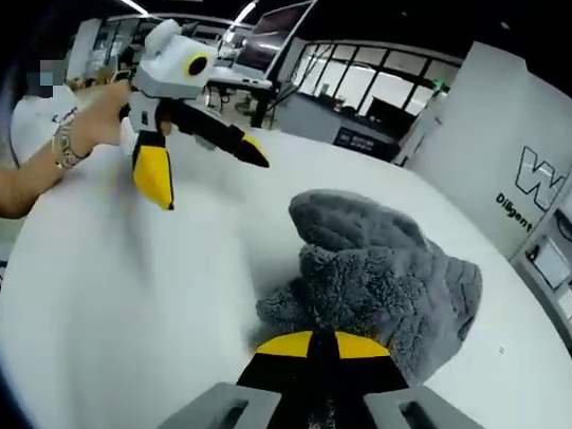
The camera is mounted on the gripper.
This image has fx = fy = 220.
depth from camera for the spot at (235, 67)
In centimetres, please. Answer in a sentence.
It's roughly 62.5 centimeters from the lens.

Let me know the depth of the spot at (251, 208). In centimetres, please. Tell me briefly.
27.6 centimeters or so.

How much is the distance from the spot at (251, 208) to the spot at (487, 300), in centimetres? Tell me briefly.
Just about 45.9 centimeters.

Which of the two, the spot at (300, 96) or the spot at (487, 300), is further from the camera? Tell me briefly.
The spot at (300, 96).

The spot at (442, 176) closer than the spot at (228, 159)?
no

Guess how far the spot at (198, 79) is from the lens. In centimetres, please. Answer in a sentence.
It's about 19.9 centimeters away.

Please compute the straight-line distance between the spot at (300, 96) and the spot at (235, 67). In centimetres, please. Tell me briefly.
Around 213.2 centimeters, point to point.

